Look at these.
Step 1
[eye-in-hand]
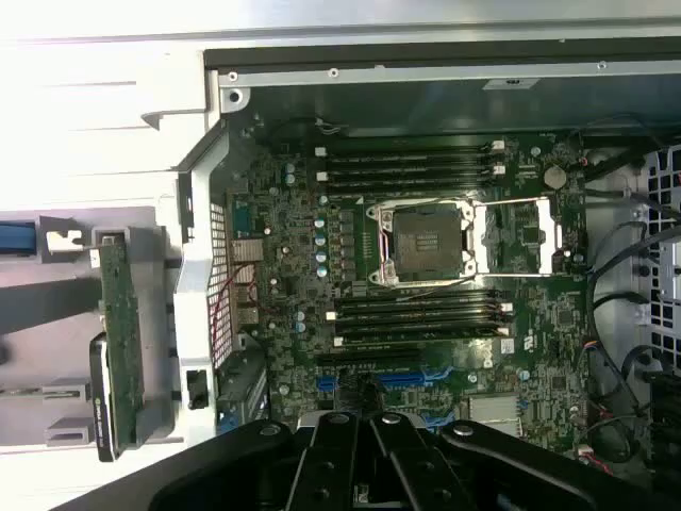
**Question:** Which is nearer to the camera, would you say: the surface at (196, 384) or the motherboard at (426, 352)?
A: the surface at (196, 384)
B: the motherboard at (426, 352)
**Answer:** A

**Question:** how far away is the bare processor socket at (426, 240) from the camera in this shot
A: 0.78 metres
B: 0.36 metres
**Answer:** B

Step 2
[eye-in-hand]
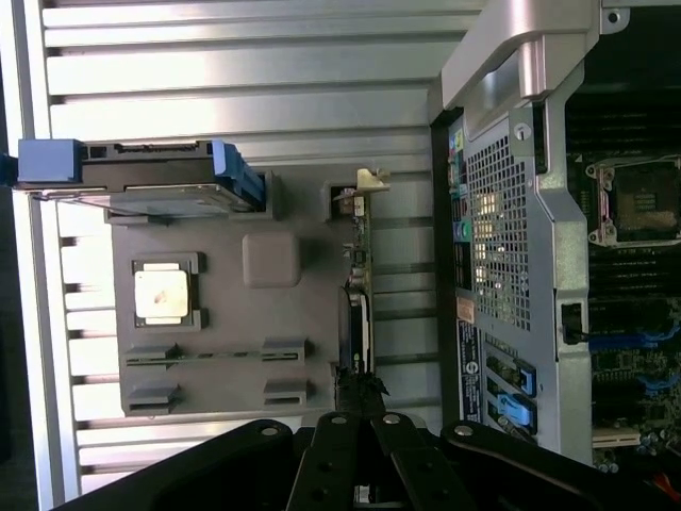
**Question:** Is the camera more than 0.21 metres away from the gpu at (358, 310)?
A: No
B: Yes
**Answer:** B

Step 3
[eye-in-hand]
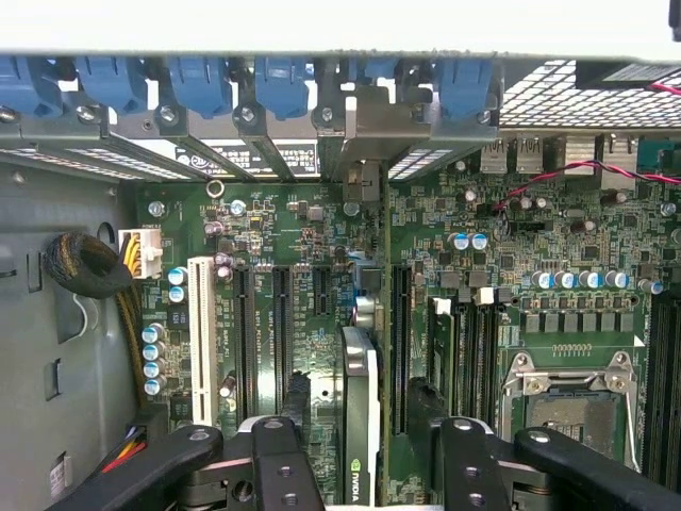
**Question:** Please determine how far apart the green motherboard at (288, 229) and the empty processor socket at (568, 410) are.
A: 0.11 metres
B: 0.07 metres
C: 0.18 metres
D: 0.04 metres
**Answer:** C

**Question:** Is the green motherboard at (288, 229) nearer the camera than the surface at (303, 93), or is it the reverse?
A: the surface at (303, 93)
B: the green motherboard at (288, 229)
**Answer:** A

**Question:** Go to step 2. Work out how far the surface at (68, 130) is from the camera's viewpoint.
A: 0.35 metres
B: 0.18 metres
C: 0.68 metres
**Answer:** A

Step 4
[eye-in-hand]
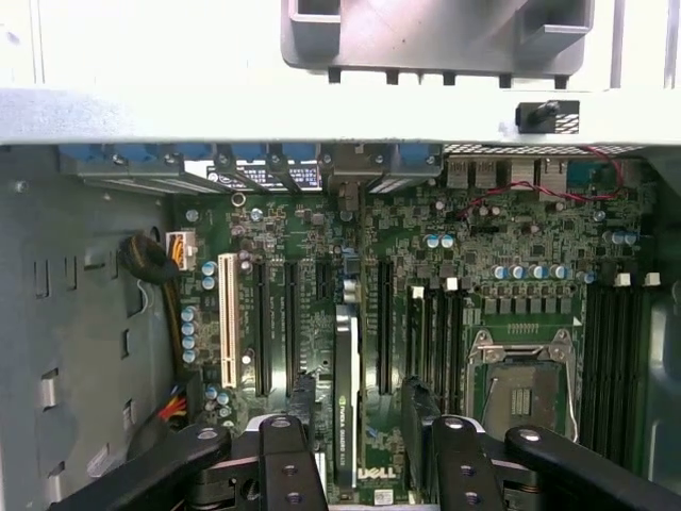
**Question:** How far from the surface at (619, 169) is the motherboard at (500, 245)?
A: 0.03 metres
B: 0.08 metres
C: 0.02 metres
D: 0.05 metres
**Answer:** B

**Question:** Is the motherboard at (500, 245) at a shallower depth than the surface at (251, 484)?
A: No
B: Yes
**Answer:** A

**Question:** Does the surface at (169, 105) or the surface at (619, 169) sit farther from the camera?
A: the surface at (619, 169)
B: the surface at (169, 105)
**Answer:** A

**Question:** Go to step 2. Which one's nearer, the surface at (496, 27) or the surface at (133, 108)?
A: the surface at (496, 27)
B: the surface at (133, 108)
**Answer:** A

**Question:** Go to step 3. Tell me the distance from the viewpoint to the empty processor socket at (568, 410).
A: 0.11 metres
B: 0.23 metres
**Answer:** B

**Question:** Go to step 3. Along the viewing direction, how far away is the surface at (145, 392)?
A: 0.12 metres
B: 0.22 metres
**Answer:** B

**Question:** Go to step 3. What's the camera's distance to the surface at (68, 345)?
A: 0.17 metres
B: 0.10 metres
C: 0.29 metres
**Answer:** A

